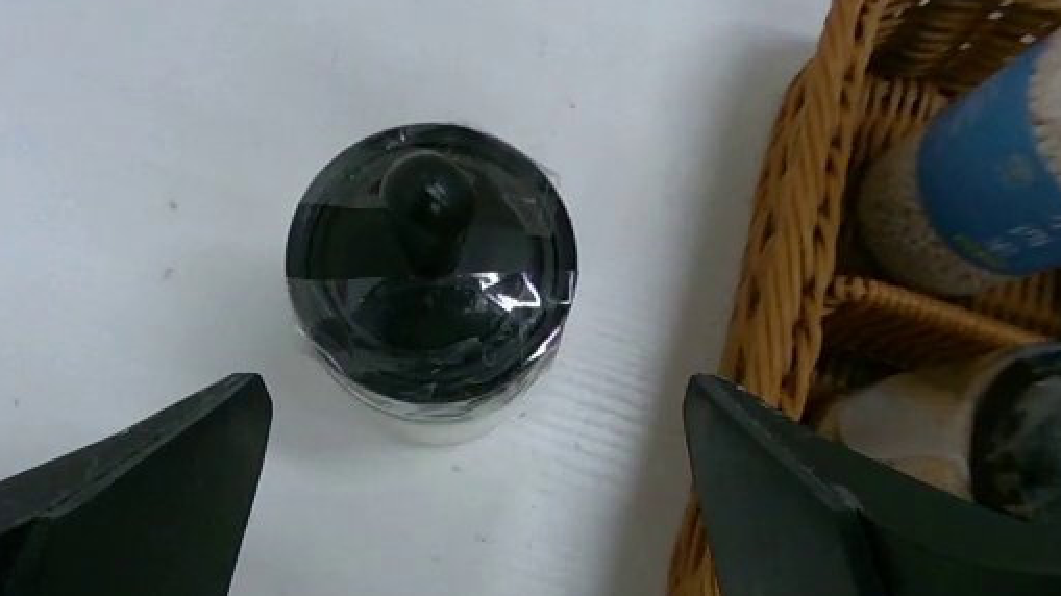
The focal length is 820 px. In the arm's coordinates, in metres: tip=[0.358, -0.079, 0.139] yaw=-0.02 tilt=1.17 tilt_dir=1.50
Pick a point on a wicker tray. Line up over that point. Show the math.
Wicker tray: pixel (928, 15)
Where the gripper would land: (465, 412)
Gap right in the image ≈ 0.157 m
Gap up in the image ≈ 0.142 m
Image right, in the arm's axes = (cos(yaw), sin(yaw)) = (cos(-0.02), sin(-0.02)) = (1.000, -0.020)
Image up, in the arm's axes = (-sin(yaw), cos(yaw)) = (0.020, 1.000)
Move = gap right × image right + gap up × image up = 0.157 × (1.000, -0.020) + 0.142 × (0.020, 1.000) = (0.160, 0.139) m
Goal = tip + move = (0.358, -0.079) + (0.160, 0.139) = (0.518, 0.060) m
Distance to move = √(0.160² + 0.139²) = 0.212 m
Lined up before moving (within 0.02 m)? 0.212 ≥ 0.02, so no
